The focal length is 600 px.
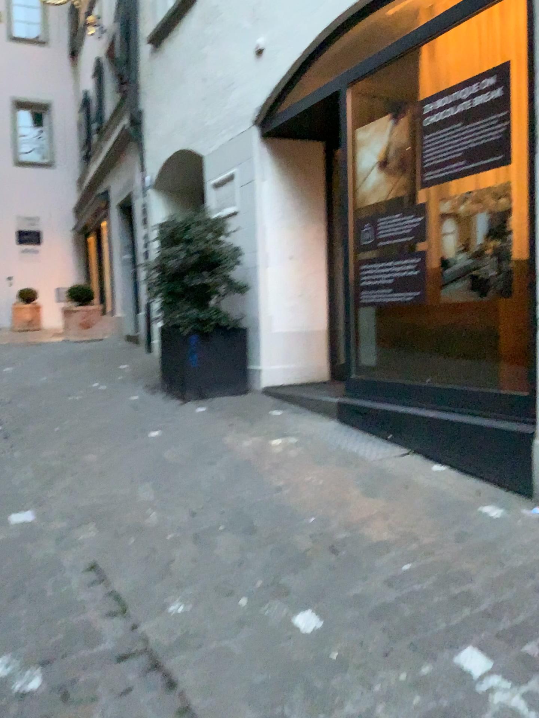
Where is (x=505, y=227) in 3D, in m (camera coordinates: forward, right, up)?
(3.13, 1.25, 0.65)

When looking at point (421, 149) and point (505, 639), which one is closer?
point (505, 639)

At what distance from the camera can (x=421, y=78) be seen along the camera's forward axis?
354cm

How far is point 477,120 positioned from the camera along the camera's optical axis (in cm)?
331

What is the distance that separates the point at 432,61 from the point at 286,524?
108 inches

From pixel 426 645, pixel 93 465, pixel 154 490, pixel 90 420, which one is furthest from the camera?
pixel 90 420

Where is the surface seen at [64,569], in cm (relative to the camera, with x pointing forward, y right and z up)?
(230, -79, -84)

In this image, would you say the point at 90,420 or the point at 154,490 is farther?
the point at 90,420

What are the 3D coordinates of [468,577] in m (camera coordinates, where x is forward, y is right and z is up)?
(2.24, 0.76, -0.86)

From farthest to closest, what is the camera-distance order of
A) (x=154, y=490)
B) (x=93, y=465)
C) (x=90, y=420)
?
(x=90, y=420)
(x=93, y=465)
(x=154, y=490)

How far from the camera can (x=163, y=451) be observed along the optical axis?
365 cm

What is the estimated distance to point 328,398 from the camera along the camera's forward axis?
4684mm

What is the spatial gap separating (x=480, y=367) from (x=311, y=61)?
2634mm

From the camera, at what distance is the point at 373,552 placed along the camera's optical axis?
7.95 feet

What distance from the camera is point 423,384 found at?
12.1 ft

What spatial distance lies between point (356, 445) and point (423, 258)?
1.22m

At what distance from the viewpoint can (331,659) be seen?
5.91 feet

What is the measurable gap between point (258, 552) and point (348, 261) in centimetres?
247

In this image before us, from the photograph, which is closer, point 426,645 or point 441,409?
point 426,645

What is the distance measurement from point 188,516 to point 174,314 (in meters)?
2.50

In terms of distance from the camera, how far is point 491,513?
2762 millimetres

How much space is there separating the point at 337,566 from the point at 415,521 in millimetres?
543

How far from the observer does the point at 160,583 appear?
222cm
